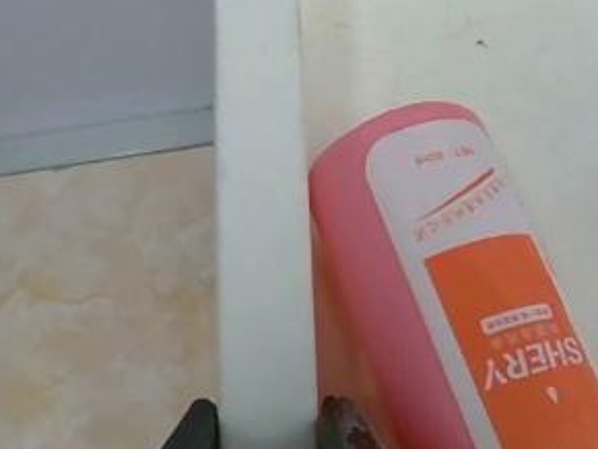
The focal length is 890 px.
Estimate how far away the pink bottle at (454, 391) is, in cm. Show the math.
Actual size: about 3.1 cm
Opposite edges: (389, 422), (576, 335)
Size in the image = sqrt((576 - 389)^2 + (422 - 335)^2) = 206 px
Distance from the camera = focal length * actual size / size in the image = 890 * 3.1 / 206 = 13.4 cm
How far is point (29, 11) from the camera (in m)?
0.402
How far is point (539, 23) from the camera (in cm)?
18.7
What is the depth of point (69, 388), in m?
0.404
